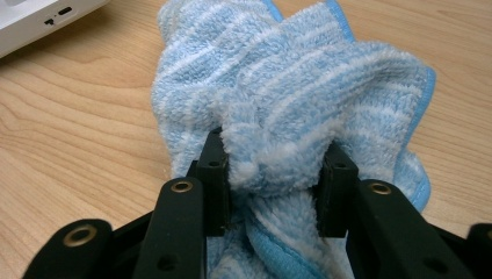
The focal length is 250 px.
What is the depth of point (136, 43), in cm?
18.7
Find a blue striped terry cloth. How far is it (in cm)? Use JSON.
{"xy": [270, 77], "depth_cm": 9.6}
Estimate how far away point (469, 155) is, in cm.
13.7
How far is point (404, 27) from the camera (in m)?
0.189
